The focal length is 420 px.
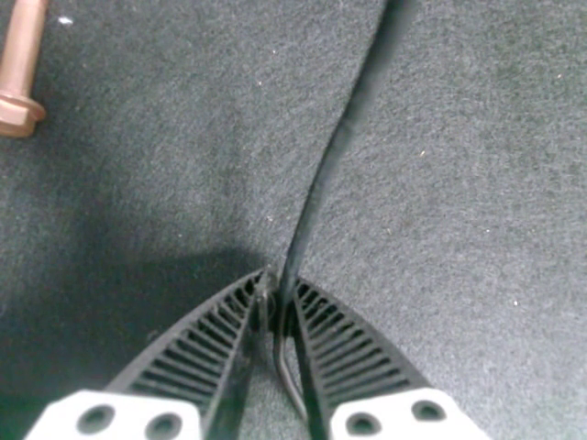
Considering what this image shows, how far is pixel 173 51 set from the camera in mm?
160

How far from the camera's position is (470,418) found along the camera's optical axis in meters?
0.135

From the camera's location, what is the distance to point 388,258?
14.5 centimetres

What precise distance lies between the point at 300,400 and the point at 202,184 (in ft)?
0.266

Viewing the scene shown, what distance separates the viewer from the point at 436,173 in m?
0.150

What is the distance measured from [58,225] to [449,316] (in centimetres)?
14.1

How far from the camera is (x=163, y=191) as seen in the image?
5.95 inches

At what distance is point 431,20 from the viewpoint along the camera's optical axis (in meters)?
0.159

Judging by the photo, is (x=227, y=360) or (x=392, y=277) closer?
(x=227, y=360)

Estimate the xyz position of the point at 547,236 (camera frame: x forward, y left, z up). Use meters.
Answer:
(0.145, -0.090, -0.008)

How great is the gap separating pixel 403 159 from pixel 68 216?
0.402 ft

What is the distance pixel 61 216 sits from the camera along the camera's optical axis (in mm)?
151

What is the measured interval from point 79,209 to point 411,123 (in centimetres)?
12.4

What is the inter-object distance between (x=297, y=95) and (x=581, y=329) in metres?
0.127

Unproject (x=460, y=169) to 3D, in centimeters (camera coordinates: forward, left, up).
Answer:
(15.0, -6.2, 1.6)

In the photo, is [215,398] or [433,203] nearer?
[215,398]

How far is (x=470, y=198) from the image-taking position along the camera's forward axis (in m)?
0.148

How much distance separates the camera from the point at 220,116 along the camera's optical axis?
0.509ft

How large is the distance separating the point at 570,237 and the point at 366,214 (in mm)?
71

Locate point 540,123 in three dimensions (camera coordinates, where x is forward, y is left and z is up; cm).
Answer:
(15.2, -9.1, 3.3)

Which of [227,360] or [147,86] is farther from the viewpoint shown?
[147,86]
